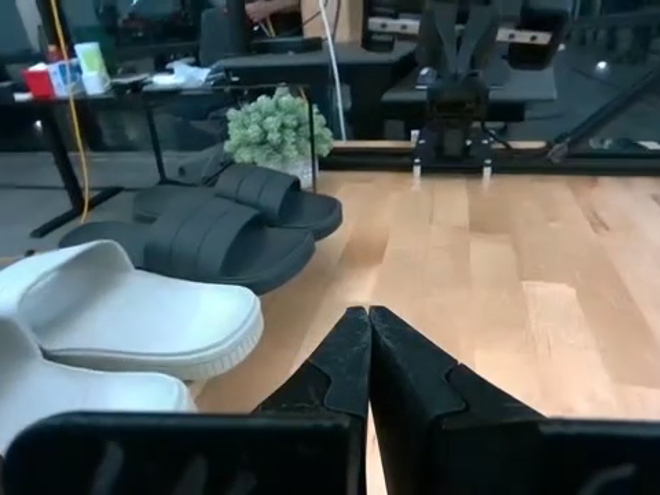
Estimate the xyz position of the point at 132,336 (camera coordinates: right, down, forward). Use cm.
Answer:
(-13.3, 5.9, 29.6)

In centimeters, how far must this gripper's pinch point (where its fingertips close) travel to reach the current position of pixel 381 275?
36.8

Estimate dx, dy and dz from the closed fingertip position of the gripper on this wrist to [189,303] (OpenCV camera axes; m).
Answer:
(-0.113, 0.021, 0.216)

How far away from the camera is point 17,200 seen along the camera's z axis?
11.261 feet

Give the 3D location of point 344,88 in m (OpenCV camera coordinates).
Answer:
(0.034, -0.383, 1.076)

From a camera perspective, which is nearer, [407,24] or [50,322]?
[50,322]

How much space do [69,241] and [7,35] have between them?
489.7 centimetres

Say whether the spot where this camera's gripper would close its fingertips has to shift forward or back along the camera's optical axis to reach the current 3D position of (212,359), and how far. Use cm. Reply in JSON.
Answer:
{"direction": "forward", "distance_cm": 16.7}

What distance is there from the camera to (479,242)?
0.526 m

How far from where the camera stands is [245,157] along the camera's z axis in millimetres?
647

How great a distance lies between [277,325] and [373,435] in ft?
0.484

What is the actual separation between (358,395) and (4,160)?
218.87 inches

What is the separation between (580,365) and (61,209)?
355.7 centimetres

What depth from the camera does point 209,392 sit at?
0.341 m

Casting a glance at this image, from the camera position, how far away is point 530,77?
3.235 ft

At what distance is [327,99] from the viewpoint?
1092mm

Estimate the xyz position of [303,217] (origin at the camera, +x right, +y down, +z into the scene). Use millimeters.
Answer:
(-27, -30, 448)

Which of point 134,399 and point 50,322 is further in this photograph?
point 50,322

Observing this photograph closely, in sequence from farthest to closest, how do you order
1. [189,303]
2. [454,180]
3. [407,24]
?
[454,180]
[407,24]
[189,303]

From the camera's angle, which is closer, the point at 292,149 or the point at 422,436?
the point at 422,436

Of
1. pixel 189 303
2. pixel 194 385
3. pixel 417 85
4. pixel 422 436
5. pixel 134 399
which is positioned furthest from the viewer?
pixel 417 85

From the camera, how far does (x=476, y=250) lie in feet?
1.662

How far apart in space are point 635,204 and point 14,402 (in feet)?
2.282

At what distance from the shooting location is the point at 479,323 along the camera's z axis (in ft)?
1.296

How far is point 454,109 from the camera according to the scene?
681mm

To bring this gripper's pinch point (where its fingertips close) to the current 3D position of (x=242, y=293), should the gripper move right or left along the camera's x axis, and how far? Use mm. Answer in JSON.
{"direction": "left", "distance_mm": 74}

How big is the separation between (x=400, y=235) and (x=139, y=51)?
3614mm
